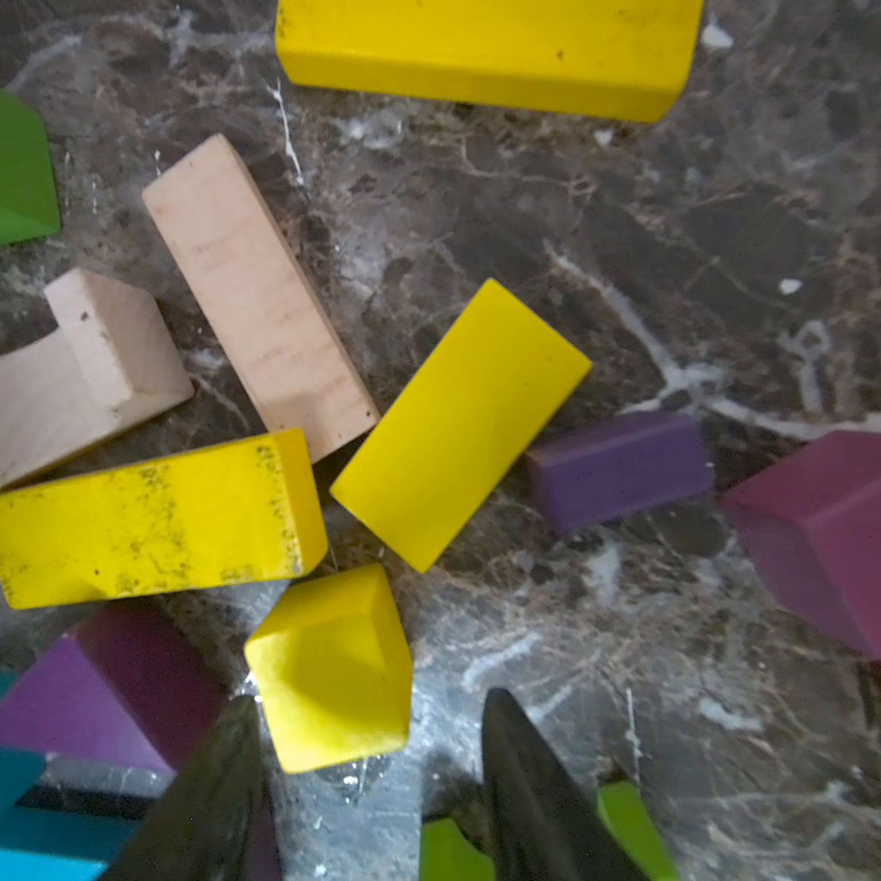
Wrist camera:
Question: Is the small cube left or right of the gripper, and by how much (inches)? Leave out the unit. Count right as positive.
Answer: -0.4

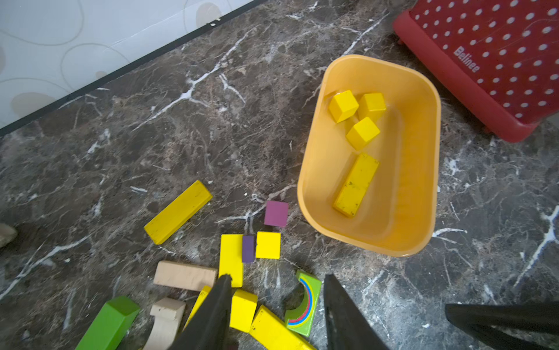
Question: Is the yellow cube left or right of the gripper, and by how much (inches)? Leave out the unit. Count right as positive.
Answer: -1.5

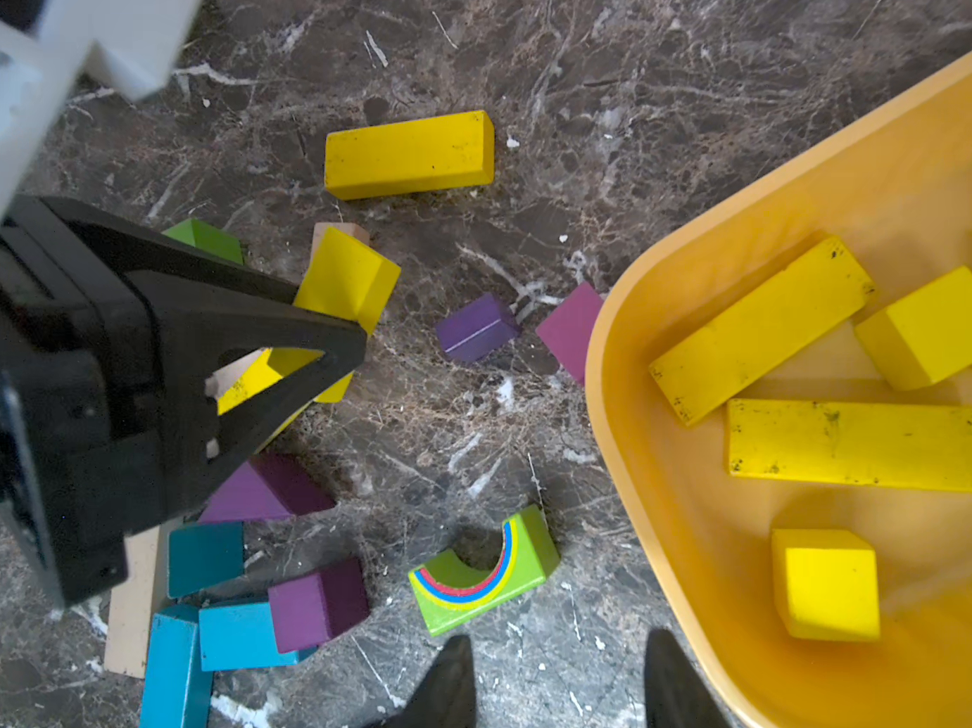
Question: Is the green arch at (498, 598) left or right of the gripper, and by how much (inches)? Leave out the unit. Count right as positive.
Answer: -1.0

